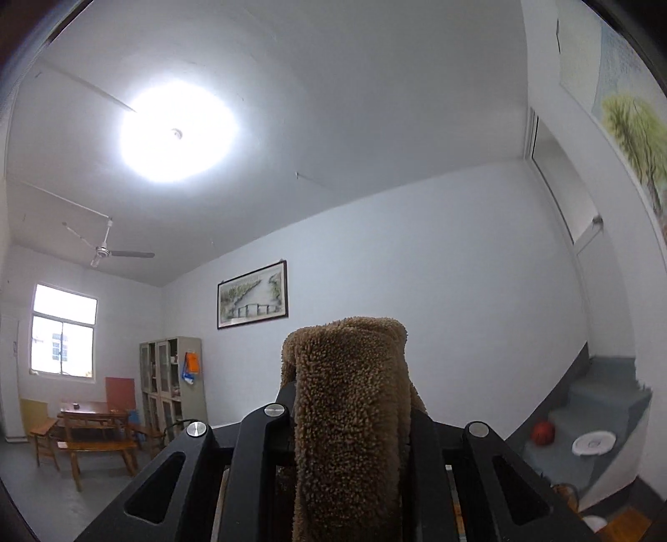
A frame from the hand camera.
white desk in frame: no
est. distance the spot at pixel (472, 254) to the cabinet at (171, 375): 13.1 feet
